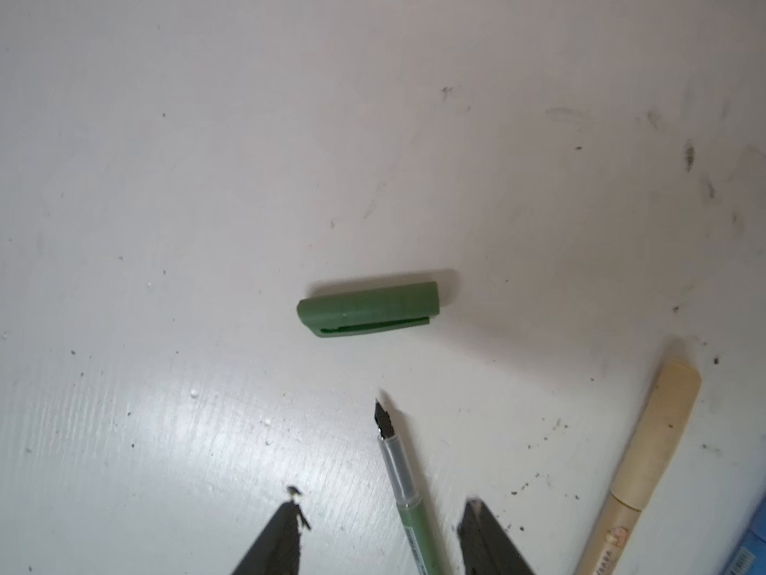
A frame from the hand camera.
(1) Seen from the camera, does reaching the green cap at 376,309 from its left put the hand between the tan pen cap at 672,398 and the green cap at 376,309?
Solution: no
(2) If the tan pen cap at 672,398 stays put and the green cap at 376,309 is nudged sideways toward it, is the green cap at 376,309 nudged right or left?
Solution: right
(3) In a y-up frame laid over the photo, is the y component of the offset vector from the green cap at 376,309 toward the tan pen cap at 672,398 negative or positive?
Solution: negative
